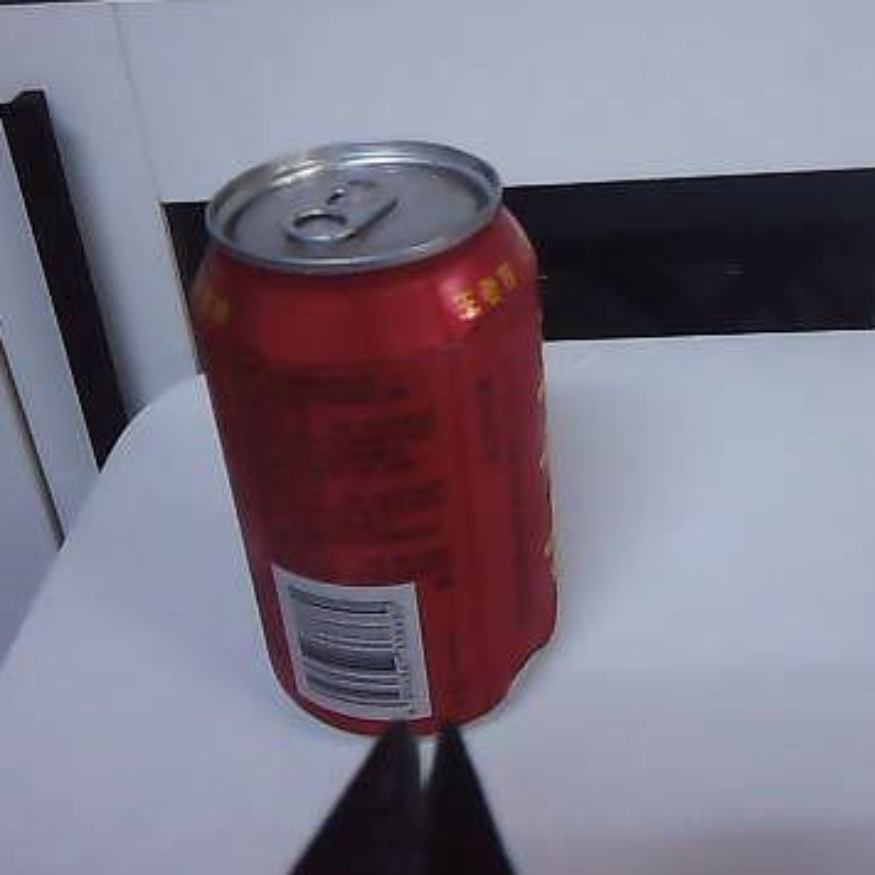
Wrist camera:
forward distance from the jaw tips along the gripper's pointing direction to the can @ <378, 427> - 9.1 cm.
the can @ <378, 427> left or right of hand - Left.
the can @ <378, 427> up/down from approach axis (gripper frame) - Down 3.6 cm.
